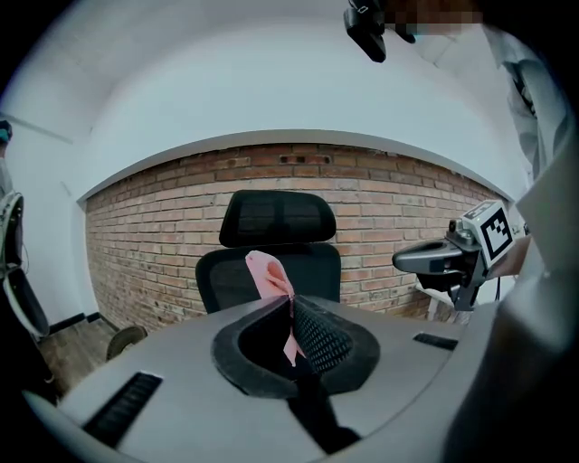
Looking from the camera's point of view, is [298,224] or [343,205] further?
[343,205]

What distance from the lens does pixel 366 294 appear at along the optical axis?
22.89 inches

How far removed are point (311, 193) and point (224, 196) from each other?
0.389 metres

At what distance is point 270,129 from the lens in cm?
43.8

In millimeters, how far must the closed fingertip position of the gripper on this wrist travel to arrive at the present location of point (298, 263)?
405

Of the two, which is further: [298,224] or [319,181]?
[319,181]

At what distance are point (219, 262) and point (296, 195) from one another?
33.1cm

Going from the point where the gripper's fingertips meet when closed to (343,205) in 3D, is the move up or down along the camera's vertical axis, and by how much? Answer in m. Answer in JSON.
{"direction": "up", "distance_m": 0.156}

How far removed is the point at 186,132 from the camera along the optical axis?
445 millimetres

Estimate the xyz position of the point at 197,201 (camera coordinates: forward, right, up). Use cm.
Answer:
(58.1, -43.9, 13.3)

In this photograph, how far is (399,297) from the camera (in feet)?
1.914

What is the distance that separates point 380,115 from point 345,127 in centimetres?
21.2

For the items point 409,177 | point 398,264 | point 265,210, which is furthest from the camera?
point 409,177

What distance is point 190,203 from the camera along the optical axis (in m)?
0.582

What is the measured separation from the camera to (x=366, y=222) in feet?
1.892

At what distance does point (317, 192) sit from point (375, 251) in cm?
39.4

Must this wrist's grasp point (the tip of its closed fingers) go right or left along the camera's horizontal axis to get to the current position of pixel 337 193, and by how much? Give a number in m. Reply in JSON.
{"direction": "right", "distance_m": 0.209}

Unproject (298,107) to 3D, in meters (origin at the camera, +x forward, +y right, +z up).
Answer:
(0.432, 0.036, 0.479)

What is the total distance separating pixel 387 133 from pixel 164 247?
1.203m

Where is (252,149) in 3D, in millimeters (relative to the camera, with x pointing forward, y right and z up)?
(579, -169, 372)

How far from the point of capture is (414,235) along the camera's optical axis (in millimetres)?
576

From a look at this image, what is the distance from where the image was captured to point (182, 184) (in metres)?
0.584

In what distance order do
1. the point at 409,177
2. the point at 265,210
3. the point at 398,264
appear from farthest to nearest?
the point at 409,177, the point at 265,210, the point at 398,264

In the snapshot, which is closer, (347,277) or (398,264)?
(398,264)

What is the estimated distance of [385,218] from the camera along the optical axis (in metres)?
0.576

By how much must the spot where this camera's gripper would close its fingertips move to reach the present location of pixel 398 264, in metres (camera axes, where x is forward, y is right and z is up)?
(0.068, 0.164, -0.003)

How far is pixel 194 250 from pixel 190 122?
0.601m
